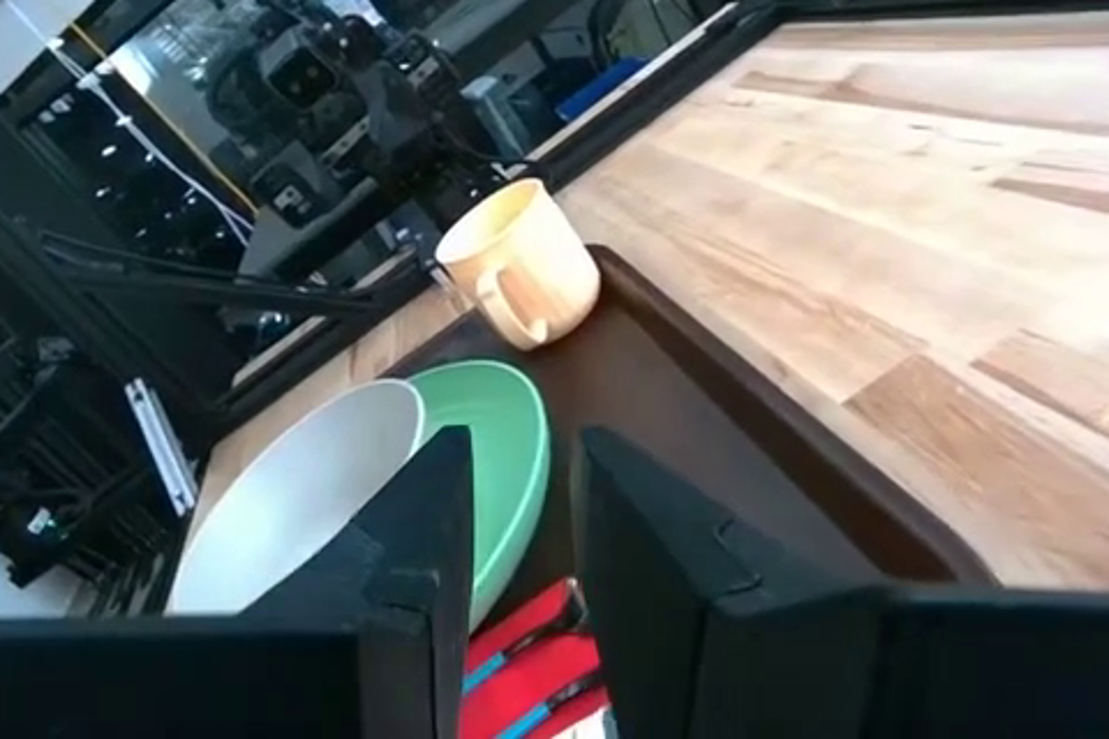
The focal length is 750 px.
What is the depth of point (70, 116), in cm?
361.7
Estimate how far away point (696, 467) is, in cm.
34.0
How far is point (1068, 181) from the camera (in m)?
0.337
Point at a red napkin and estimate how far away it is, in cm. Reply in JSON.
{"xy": [557, 659], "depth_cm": 29.8}
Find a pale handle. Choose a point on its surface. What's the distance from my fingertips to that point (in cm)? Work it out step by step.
Where the fingertips would meet: pixel (519, 452), depth ~ 10.9 cm
Pale handle: pixel (520, 331), depth ~ 46.3 cm
Forward = object depth - fingertip depth = 46.3 - 10.9 = 35.4 cm
Right of the fingertips ~ 3.5 cm
Down from the fingertips ~ -1.4 cm
Total distance = sqrt(forward**2 + right**2 + down**2) = sqrt(35.4**2 + 3.5**2 + (-1.4)**2) = 35.6 cm
